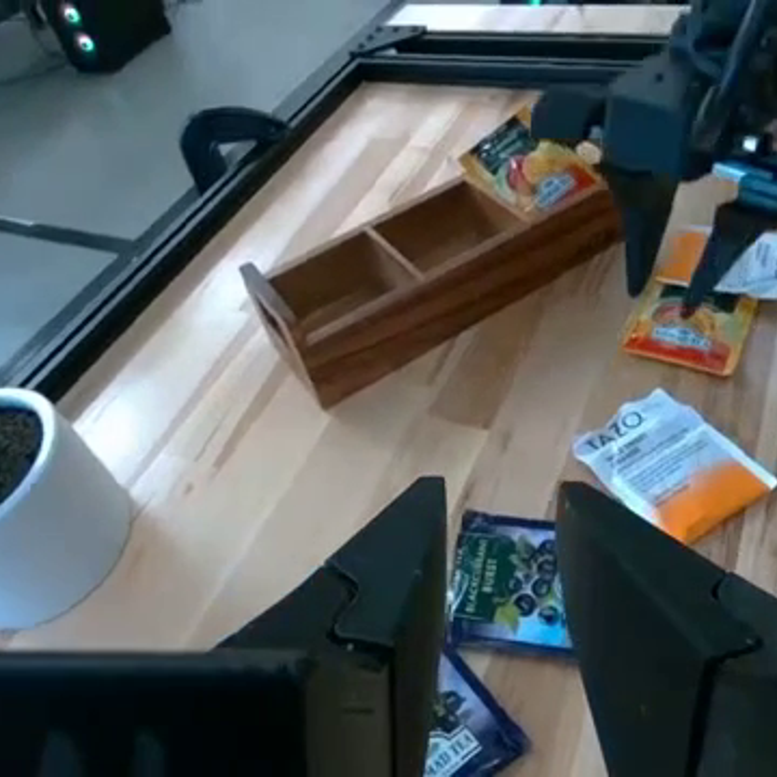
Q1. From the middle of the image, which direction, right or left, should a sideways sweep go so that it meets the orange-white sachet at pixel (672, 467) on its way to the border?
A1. Right

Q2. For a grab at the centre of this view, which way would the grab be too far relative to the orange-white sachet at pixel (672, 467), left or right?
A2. Left

